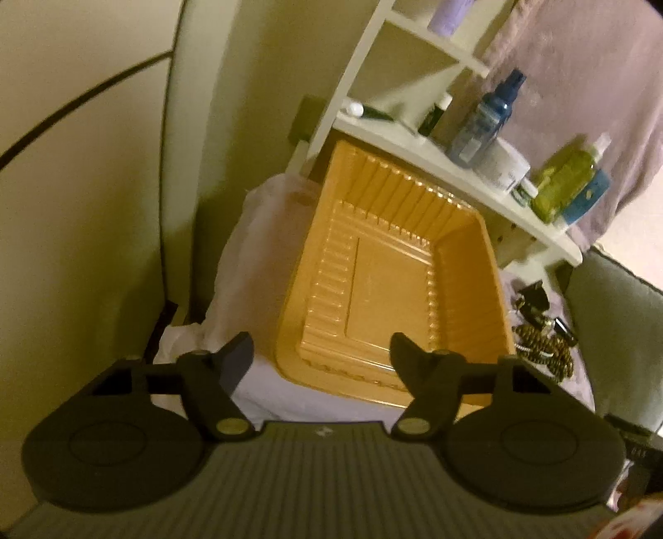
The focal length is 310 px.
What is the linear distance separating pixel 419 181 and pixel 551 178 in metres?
0.250

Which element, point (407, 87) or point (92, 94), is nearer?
point (92, 94)

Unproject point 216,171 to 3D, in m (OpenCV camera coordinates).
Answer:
(-0.183, -0.156, 0.484)

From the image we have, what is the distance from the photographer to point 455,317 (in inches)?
12.30

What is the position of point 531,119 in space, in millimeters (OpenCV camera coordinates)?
(286, -200, 326)

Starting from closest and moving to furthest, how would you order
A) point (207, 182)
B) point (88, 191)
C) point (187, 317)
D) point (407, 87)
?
point (88, 191) < point (407, 87) < point (207, 182) < point (187, 317)

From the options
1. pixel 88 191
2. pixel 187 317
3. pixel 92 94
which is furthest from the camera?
pixel 187 317

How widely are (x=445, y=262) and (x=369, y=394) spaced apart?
0.798ft

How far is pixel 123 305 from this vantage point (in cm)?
45.1

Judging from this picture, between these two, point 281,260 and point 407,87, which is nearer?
point 281,260

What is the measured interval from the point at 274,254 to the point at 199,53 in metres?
0.267

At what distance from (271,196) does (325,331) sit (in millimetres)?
160

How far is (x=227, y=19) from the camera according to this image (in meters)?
0.257

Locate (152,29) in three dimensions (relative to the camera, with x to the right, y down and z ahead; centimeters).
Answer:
(-17.7, -24.1, 21.0)

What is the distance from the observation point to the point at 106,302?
0.384m

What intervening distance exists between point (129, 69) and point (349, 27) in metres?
0.258

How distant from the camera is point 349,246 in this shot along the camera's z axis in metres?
0.330

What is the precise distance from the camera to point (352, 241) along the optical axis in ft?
1.107

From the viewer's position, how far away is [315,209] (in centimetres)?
24.6

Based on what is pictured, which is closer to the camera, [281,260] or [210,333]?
[210,333]

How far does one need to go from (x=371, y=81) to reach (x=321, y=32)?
9.2 centimetres

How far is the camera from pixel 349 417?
0.221 meters

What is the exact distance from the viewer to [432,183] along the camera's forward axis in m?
0.396
